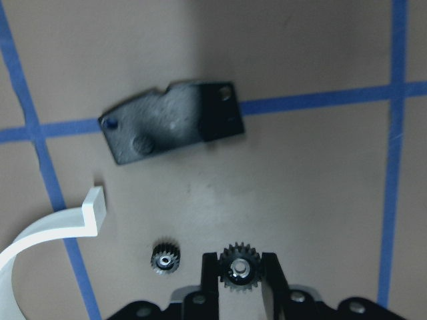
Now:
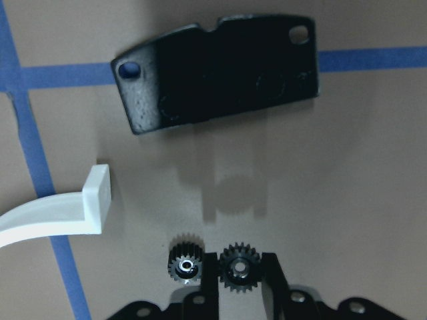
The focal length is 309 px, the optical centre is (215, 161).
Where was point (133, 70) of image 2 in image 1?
[113, 123]
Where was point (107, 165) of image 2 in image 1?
[101, 187]
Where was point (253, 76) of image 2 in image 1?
[196, 122]
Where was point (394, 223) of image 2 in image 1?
[325, 223]
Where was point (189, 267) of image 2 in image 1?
[167, 261]
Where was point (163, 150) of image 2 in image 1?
[141, 175]
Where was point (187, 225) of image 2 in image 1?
[163, 229]
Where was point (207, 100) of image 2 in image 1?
[165, 140]
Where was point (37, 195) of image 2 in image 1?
[53, 210]
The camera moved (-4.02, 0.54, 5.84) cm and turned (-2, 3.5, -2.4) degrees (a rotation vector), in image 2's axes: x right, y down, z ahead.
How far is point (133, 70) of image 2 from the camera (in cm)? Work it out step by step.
In image 1: (113, 123)
Lens distortion: small
Without the rotation = (113, 123) rotated by (2, -3.5, 2.4) degrees = (93, 106)
Shift in x = 93 − 133 = -40 px
Pixels from centre = 93 − 215 = -122 px
Depth = (focal length × move right − pixels from centre × move ahead) / shift = (309 × (-4.02) − (-122) × 5.84) / (-40) = (-1242.18 − (-712.48)) / (-40) = -529.7 / (-40) = 13.2 cm
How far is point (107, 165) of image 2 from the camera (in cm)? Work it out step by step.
In image 1: (101, 187)
Lens distortion: small
Without the rotation = (101, 187) rotated by (2, -3.5, 2.4) degrees = (79, 171)
Shift in x = 79 − 107 = -28 px
Pixels from centre = 79 − 215 = -136 px
Depth = (focal length × move right − pixels from centre × move ahead) / shift = (309 × (-4.02) − (-136) × 5.84) / (-28) = (-1242.18 − (-794.24)) / (-28) = -447.94 / (-28) = 16.0 cm
